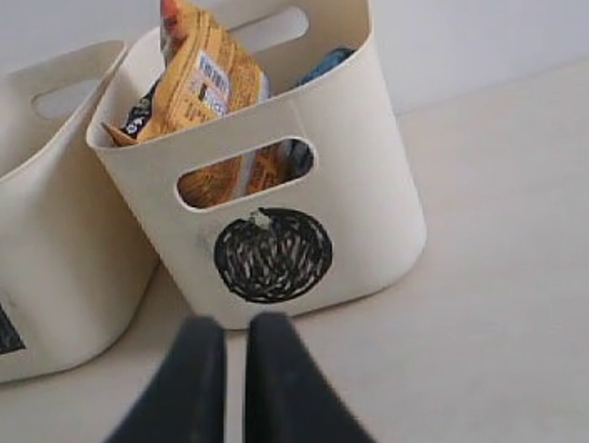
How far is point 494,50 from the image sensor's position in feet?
2.12

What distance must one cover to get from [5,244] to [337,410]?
1.396 ft

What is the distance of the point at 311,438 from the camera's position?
85mm

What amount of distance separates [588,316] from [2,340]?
0.35 meters

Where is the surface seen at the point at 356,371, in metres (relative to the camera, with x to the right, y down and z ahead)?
(0.032, 0.079, 0.447)

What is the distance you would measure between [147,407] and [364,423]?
0.34 metres

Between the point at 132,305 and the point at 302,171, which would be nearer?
the point at 302,171

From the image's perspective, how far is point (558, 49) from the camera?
64.2 cm

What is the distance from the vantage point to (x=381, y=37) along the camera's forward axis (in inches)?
25.41

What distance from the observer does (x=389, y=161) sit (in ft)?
1.53

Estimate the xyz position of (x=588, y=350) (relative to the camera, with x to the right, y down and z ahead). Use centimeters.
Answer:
(13.7, 5.9, 40.4)

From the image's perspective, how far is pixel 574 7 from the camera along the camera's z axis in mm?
623

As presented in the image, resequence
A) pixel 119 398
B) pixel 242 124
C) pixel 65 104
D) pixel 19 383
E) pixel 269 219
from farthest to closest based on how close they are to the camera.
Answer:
pixel 65 104, pixel 19 383, pixel 119 398, pixel 269 219, pixel 242 124

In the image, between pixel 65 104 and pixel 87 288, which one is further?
pixel 65 104

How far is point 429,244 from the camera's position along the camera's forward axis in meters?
0.52

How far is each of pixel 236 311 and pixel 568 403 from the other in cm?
19.5

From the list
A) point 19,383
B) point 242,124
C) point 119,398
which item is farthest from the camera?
point 19,383

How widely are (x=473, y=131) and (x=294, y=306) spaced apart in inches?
8.37

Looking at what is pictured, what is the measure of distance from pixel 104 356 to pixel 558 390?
0.945 ft

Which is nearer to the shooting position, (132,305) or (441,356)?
(441,356)

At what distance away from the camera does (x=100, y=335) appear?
21.18 inches

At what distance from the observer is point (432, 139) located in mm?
625

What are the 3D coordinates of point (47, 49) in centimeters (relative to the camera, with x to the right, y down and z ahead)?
(-20.7, -14.4, 66.9)
